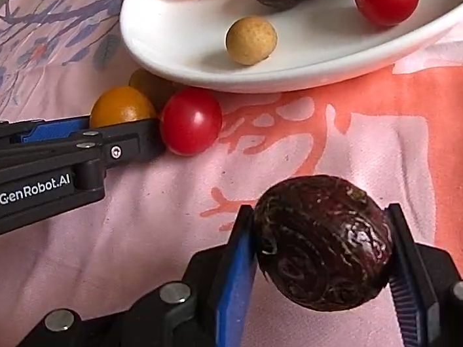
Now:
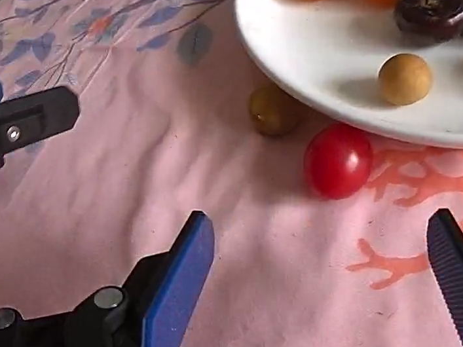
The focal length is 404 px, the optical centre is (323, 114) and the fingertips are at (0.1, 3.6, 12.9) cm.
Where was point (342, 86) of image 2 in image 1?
[206, 59]
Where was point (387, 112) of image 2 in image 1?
[238, 72]
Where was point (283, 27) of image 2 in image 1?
[165, 21]
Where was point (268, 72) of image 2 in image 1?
[137, 59]
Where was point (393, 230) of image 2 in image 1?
[242, 177]
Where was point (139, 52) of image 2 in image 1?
[64, 66]
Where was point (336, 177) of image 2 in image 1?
[184, 134]
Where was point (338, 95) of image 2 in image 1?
[198, 67]
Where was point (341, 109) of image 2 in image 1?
[193, 76]
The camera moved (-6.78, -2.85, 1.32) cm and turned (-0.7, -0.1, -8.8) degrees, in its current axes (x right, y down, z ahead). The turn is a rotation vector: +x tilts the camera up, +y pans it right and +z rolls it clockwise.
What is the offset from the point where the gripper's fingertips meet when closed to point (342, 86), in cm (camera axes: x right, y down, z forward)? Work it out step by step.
In image 1: (206, 59)
Lens distortion: small
Corrected for the turn = (206, 59) rotated by (0.7, 0.1, 8.8) degrees = (217, 37)
Shift in x = 217 - 342 = -125 px
Pixels from centre = 217 - 323 = -106 px
Depth = (focal length * move right - pixels from centre * move ahead) / shift = (404 * (-6.78) - (-106) * 1.32) / (-125) = (-2739.12 - (-139.92)) / (-125) = -2599.2 / (-125) = 20.8 cm
Right of the camera = (x - centre x) * depth / focal length = (342 - 323) * 20.8 / 404 = 1.0 cm
Down from the camera = (y - centre y) * depth / focal length = (86 - 114) * 20.8 / 404 = -1.4 cm
From the fingertips = (right, down, depth) - fingertips = (1.0, -1.4, 20.8) - (0.1, 3.6, 12.9) = (0.9, -5.0, 7.9) cm
Between the fingers? no
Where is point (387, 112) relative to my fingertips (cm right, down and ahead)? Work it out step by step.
In image 1: (238, 72)
Lens distortion: small
Corrected for the turn = (238, 72) rotated by (0.7, 0.1, 8.8) degrees = (246, 55)
Shift in x = 246 - 387 = -141 px
Pixels from centre = 246 - 323 = -77 px
Depth = (focal length * move right - pixels from centre * move ahead) / shift = (404 * (-6.78) - (-77) * 1.32) / (-141) = (-2739.12 - (-101.64)) / (-141) = -2637.48 / (-141) = 18.7 cm
Right of the camera = (x - centre x) * depth / focal length = (387 - 323) * 18.7 / 404 = 3.0 cm
Down from the camera = (y - centre y) * depth / focal length = (112 - 114) * 18.7 / 404 = -0.1 cm
From the fingertips = (right, down, depth) - fingertips = (3.0, -0.1, 18.7) - (0.1, 3.6, 12.9) = (2.9, -3.7, 5.8) cm
Between the fingers? no
